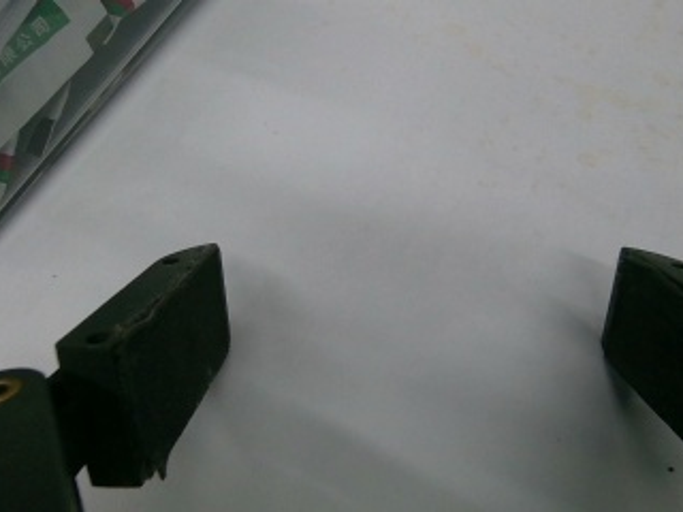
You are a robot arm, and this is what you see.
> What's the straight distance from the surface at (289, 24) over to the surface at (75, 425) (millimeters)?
~147 mm
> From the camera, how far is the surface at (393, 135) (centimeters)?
~14.2 cm
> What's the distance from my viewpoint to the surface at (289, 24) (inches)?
~6.5 in
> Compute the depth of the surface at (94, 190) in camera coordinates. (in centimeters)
~14.0 cm
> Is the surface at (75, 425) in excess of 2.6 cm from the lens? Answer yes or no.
yes
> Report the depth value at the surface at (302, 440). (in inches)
~4.2 in
